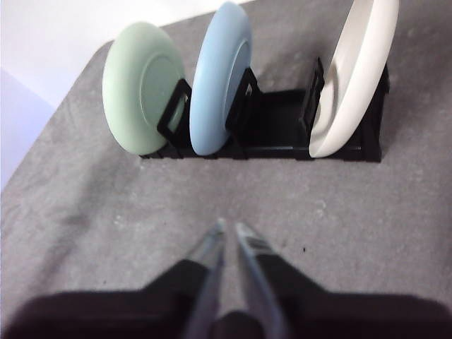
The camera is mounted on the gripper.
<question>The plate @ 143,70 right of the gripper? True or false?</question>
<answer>false</answer>
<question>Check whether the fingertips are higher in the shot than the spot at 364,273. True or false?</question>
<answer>true</answer>
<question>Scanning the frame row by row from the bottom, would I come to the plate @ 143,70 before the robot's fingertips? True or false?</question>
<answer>false</answer>
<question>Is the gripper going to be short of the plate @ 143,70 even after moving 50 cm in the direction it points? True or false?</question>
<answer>false</answer>
